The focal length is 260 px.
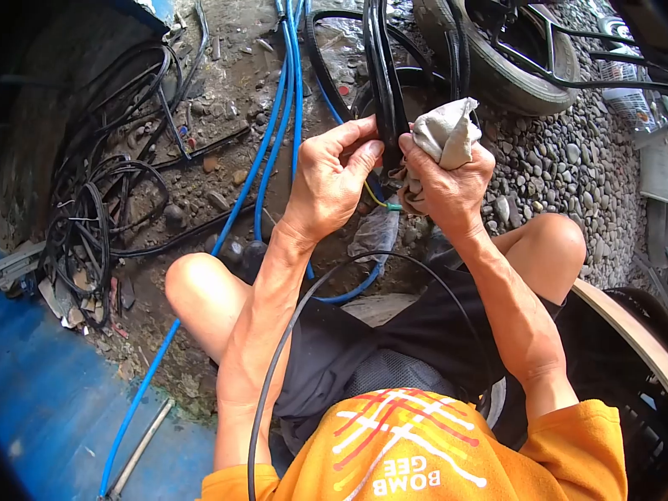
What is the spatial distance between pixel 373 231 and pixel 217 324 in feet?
1.611

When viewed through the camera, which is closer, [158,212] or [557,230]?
[557,230]

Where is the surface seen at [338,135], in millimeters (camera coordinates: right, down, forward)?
(3, -100, 206)

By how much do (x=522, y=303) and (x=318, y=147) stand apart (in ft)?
0.892

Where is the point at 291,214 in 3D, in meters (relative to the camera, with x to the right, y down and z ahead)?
(-0.039, -0.033, 0.231)

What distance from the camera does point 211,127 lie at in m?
0.633

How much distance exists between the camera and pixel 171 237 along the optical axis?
688mm

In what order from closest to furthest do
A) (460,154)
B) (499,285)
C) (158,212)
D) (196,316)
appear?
(460,154) < (499,285) < (196,316) < (158,212)

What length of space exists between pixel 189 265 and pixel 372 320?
389 millimetres

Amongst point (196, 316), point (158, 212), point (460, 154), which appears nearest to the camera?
point (460, 154)

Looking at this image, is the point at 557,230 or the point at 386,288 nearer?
the point at 557,230

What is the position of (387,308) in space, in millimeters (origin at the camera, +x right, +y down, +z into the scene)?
(125, 135, 579)

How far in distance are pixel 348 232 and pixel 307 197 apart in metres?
0.478

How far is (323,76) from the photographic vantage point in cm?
32.9

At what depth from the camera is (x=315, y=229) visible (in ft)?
0.733

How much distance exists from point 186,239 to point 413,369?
0.692m

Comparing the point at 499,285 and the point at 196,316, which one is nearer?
the point at 499,285

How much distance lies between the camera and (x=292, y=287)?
254 millimetres

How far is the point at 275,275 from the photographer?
0.771ft

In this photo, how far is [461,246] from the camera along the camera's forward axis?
0.240 m

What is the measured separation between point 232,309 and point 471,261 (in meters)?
0.276

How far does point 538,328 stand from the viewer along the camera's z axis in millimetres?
222

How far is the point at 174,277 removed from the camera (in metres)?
0.264
